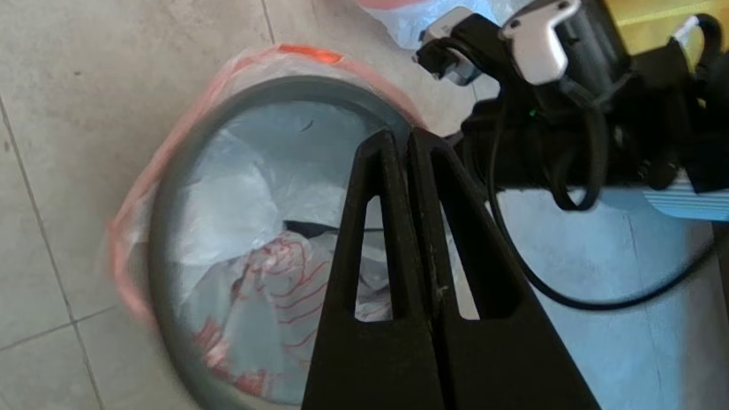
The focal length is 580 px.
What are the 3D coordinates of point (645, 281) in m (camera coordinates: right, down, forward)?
(0.523, 0.142, 1.080)

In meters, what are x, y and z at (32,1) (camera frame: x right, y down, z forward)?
(-0.348, -0.213, 0.578)

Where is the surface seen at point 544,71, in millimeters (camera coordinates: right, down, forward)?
(88, -66, 280)

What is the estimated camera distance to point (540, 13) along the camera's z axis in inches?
11.05

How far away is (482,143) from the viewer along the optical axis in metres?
0.38

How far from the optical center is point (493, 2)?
710mm

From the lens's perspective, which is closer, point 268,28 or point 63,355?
point 63,355

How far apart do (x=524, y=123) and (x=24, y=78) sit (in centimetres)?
51.0

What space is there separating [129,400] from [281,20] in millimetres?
481

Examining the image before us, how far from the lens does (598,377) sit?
40.76 inches

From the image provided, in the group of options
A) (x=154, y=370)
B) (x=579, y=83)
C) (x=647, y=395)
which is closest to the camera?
(x=579, y=83)

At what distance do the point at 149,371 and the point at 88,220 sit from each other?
182 mm

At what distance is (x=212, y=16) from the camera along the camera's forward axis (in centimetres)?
67.0

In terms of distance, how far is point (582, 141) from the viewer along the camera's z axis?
325mm

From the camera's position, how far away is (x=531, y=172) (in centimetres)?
36.2

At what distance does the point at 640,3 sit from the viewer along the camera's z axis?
0.79 metres

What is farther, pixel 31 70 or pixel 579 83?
pixel 31 70

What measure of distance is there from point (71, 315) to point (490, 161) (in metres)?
0.48

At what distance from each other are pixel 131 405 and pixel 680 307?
101.4 centimetres

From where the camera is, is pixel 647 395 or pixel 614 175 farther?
pixel 647 395

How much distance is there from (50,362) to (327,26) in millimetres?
508

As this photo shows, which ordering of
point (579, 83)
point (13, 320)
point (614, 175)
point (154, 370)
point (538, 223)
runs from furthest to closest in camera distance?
point (538, 223) > point (154, 370) > point (13, 320) > point (614, 175) > point (579, 83)

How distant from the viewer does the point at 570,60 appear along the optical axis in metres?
0.28
